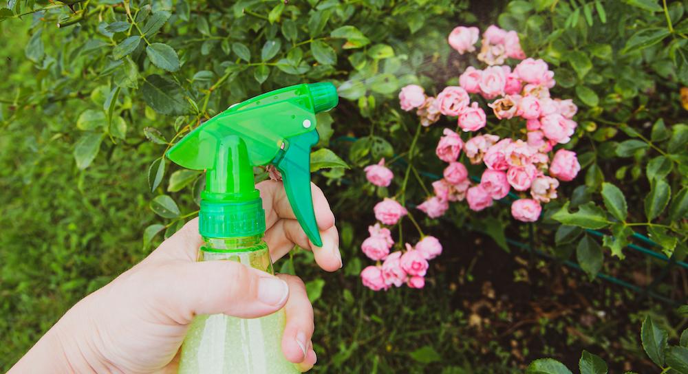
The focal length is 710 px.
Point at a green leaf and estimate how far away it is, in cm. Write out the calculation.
Pixel: (583, 216)
Endpoints: (552, 214), (609, 221)
Apparent size = √((609 − 552)² + (221 − 214)²) = 57 px
True size ≈ 3.8 cm
Distance from the camera = focal length × true size ÷ apparent size = 710 × 3.8 ÷ 57 = 47.3 cm
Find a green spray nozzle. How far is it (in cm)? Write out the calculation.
Pixel: (255, 147)
Endpoints: (199, 225), (321, 82)
Apparent size = √((321 − 199)² + (225 − 82)²) = 188 px
True size ≈ 9.7 cm
Distance from the camera = focal length × true size ÷ apparent size = 710 × 9.7 ÷ 188 = 36.6 cm
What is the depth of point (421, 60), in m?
0.589
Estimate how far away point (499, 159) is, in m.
0.481
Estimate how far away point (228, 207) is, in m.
0.349
